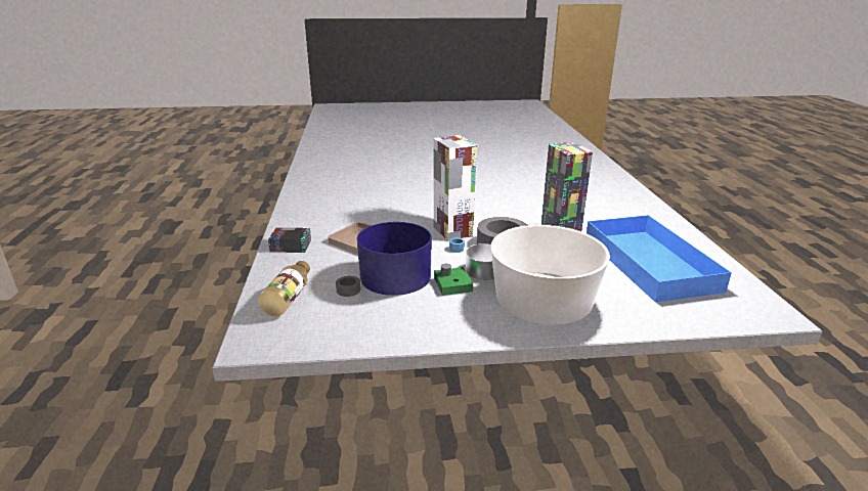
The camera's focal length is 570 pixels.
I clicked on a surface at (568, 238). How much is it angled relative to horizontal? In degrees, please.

82

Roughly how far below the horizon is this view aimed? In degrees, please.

27

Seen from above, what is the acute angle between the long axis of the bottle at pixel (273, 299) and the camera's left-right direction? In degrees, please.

79

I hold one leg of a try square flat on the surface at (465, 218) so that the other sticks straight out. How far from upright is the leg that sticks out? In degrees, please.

90

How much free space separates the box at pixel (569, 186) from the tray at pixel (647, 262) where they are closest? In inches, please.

1.5

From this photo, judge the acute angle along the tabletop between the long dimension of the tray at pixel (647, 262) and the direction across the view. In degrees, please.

77

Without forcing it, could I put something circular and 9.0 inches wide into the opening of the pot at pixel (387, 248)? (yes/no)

no

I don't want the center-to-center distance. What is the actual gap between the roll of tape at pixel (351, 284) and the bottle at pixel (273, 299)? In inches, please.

2.1

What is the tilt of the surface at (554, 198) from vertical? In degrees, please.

0

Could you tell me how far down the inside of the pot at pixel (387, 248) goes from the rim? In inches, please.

3.4

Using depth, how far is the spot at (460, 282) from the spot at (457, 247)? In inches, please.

6.3

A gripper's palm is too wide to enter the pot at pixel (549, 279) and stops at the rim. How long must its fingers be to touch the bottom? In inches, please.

3.9

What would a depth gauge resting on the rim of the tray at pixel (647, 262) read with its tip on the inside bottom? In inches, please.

1.7

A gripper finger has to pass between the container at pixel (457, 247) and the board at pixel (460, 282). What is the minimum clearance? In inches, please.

3.8

